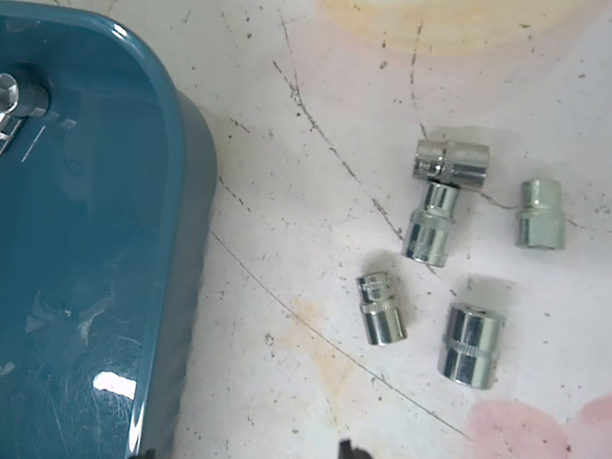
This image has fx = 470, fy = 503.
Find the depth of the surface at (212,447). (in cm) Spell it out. twenty-two centimetres
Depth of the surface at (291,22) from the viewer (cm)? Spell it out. twenty-one centimetres
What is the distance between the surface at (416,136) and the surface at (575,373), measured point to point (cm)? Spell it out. ten centimetres
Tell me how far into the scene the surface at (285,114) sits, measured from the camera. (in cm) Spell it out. twenty-one centimetres
